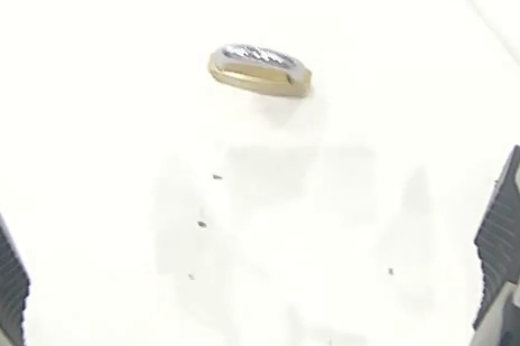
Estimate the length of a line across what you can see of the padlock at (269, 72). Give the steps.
Actual span ~ 4.5 cm
Endpoints: (208, 60), (310, 80)
Span in the image = sqrt((310 - 208)**2 + (80 - 60)**2) = 104 px
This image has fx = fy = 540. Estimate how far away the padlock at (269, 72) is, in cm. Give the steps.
Depth = focal length * actual span / span in the image = 540 * 4.5 / 104 = 23.4 cm
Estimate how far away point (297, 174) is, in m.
0.258
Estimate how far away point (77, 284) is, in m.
0.259
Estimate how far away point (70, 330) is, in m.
0.258
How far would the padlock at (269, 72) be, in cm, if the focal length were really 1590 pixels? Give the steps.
Depth = focal length * actual span / span in the image = 1590 * 4.5 / 104 = 68.8 cm
